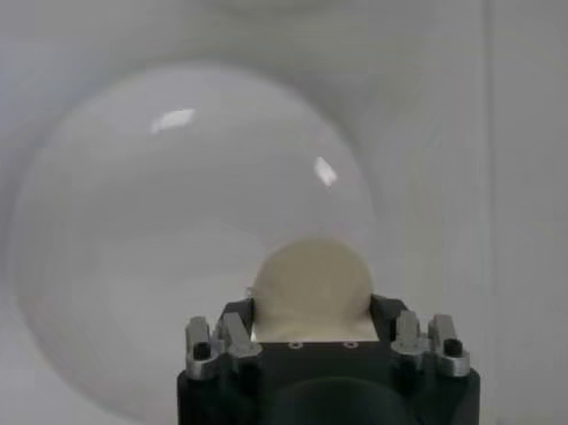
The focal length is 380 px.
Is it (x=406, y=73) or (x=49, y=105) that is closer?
(x=49, y=105)

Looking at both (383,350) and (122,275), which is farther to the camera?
(122,275)

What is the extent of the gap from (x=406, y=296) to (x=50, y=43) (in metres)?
0.42

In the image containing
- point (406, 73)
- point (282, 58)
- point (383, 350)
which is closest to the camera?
point (383, 350)

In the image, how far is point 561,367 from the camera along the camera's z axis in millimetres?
483

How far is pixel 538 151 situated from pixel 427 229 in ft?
0.65

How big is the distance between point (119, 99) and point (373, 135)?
252mm

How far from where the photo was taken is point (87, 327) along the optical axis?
31.4cm

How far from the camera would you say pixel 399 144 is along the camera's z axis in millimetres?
426

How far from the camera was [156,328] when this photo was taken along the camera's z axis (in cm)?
33.5

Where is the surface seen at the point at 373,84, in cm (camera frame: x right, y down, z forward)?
(9.8, -14.0, 41.6)

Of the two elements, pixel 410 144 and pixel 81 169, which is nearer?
pixel 81 169

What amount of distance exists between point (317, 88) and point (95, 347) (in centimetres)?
31.6

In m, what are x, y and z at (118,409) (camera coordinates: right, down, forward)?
(-0.137, 0.163, 0.315)

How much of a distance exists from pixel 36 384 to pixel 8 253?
108 mm

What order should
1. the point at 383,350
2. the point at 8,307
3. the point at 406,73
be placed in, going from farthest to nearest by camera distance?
the point at 406,73 → the point at 8,307 → the point at 383,350

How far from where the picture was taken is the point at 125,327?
32.6 centimetres

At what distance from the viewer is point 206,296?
35.0 cm

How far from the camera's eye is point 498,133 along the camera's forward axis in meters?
0.47

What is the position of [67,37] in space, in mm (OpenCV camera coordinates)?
(-178, -145, 321)

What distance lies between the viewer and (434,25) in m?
0.44

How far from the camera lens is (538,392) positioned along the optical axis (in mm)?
476

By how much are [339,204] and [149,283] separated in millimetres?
192
